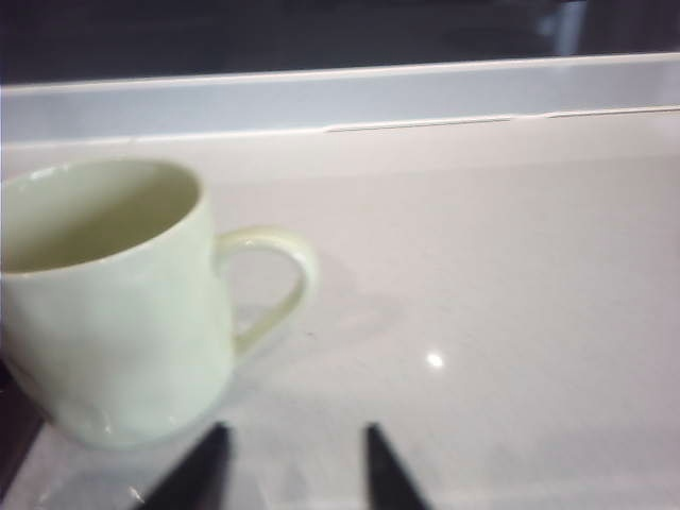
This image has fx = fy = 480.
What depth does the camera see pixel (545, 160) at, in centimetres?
About 41.6 centimetres
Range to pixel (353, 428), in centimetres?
About 19.7 centimetres
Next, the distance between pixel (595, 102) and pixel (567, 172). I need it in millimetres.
About 161 millimetres
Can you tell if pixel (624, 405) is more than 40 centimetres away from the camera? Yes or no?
No
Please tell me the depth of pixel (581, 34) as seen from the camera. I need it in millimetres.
About 490 millimetres
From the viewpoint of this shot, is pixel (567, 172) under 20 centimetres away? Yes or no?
No
